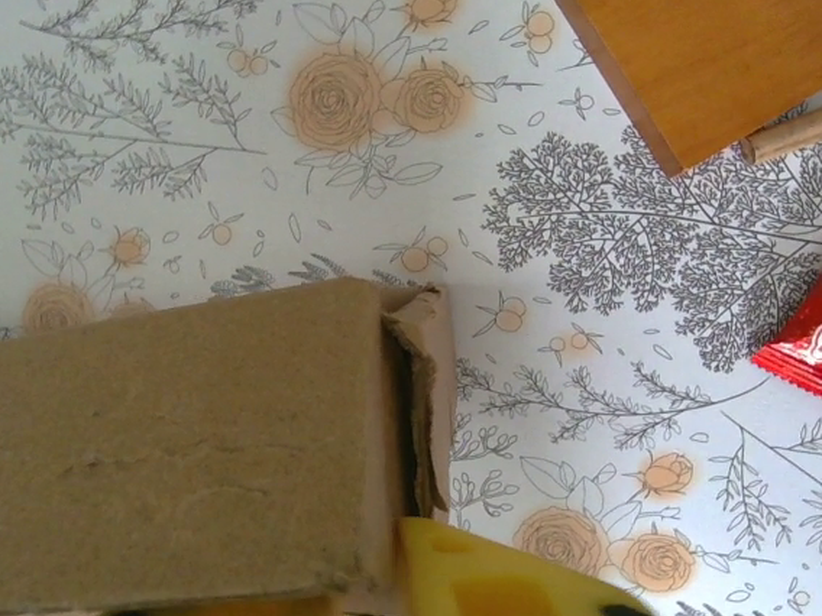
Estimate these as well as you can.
lateral correction for the red snack packet at (790, 357): Right.
end effector to the red snack packet at (790, 357) axial: 119 mm.
